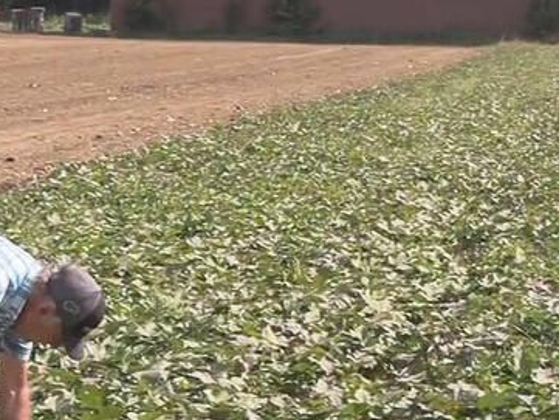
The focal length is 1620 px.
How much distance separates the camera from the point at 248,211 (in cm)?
1487

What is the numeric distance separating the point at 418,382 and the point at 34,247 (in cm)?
495

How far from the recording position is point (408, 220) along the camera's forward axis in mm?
14763

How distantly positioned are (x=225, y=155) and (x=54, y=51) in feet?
113

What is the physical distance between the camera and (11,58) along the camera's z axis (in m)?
48.1

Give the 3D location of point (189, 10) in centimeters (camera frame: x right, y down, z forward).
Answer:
(-429, -962, 7887)

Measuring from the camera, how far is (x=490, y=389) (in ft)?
27.7

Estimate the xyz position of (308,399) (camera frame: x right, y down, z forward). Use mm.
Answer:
(153, 980, 8367)

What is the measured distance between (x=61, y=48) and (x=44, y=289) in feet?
168

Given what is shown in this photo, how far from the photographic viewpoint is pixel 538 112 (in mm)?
28822

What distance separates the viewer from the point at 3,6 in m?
51.6

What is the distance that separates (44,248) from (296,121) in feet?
44.3

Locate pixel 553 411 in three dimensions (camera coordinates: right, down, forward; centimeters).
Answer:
(137, 101, 798)

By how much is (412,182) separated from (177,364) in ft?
30.2

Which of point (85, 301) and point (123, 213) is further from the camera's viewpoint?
point (123, 213)

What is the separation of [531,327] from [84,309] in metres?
4.69

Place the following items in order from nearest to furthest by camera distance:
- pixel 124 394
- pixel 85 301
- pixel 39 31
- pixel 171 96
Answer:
pixel 85 301 → pixel 124 394 → pixel 171 96 → pixel 39 31

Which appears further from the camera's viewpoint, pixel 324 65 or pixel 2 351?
pixel 324 65

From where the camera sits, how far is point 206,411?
7888 mm

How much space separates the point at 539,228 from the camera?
14.4m

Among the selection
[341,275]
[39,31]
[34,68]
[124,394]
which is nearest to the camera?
[124,394]

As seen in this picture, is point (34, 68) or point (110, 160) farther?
point (34, 68)

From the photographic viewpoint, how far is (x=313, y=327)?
9.99 m
